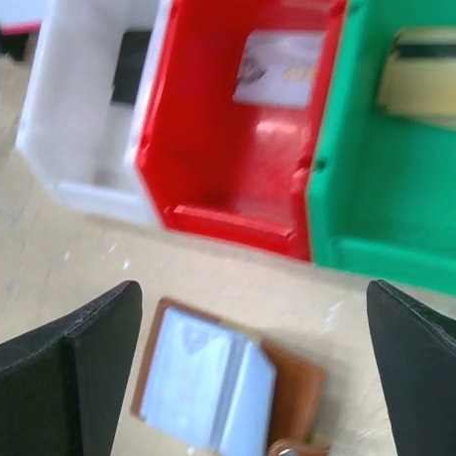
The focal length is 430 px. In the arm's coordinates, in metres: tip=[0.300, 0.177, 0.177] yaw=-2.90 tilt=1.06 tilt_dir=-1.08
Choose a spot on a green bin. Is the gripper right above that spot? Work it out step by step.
Green bin: pixel (437, 212)
Where the gripper would land: (351, 291)
Offset right in the picture ≈ 0.059 m
Offset up in the picture ≈ 0.051 m
Picture right, in the arm's axes = (cos(yaw), sin(yaw)) = (cos(-2.90), sin(-2.90)) = (-0.971, -0.239)
Picture up, in the arm's axes = (-sin(yaw), cos(yaw)) = (0.239, -0.971)
Move = offset right × picture right + offset up × picture up = 0.059 × (-0.971, -0.239) + 0.051 × (0.239, -0.971) = (-0.045, -0.064) m
Target = tip + move = (0.300, 0.177) + (-0.045, -0.064) = (0.255, 0.113) m
Distance to move = √((-0.045)² + (-0.064)²) = 0.078 m
Lined up (within 0.02 m)? 0.078 ≥ 0.02, so no
